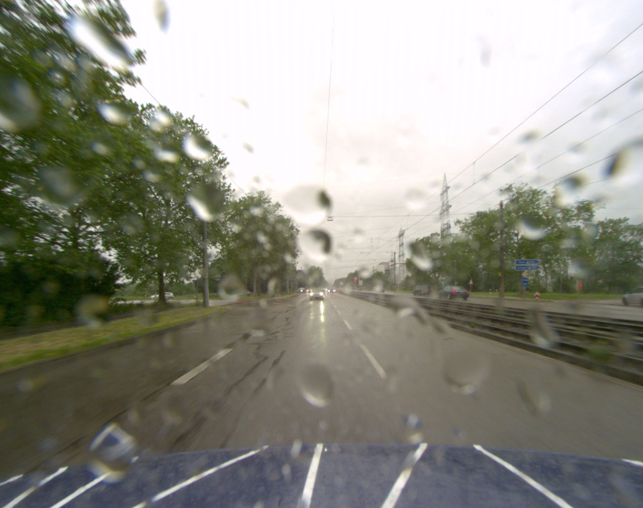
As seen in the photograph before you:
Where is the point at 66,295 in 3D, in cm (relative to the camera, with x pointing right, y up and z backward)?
(-1530, -255, -1824)

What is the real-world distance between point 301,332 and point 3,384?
772cm

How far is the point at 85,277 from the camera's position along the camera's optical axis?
67.1ft

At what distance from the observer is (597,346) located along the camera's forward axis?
7.56m

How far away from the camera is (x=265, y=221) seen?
50228mm

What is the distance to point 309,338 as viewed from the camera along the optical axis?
9765 millimetres

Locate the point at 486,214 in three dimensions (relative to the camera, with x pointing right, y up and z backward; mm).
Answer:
(22036, 5110, -42038)

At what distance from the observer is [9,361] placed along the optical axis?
7.05 metres

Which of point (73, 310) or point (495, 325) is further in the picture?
point (73, 310)

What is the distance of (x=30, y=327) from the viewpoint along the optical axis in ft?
47.2

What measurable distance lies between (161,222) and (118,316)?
9.94m

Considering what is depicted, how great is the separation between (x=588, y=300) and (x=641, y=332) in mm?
27185

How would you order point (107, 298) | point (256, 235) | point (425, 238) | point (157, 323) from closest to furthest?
1. point (157, 323)
2. point (107, 298)
3. point (256, 235)
4. point (425, 238)

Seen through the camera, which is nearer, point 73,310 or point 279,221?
point 73,310

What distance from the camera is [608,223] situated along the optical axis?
196 ft

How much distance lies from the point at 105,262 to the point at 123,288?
8.61ft

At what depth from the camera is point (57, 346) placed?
8898mm

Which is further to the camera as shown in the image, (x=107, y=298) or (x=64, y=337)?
(x=107, y=298)

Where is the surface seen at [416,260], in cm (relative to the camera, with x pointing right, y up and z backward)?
(2106, -165, -6880)

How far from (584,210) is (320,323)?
1613 inches

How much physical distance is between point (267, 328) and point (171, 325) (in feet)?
15.0

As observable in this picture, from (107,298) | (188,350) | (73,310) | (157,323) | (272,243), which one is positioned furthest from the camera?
(272,243)

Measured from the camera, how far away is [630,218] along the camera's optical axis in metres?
57.8
